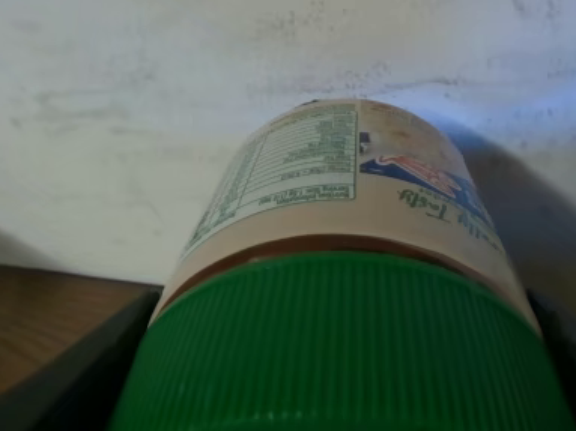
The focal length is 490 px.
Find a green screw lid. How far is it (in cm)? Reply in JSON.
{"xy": [337, 340], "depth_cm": 5.6}
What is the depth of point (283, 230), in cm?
7.3
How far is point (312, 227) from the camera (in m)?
0.072
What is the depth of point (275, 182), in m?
0.086
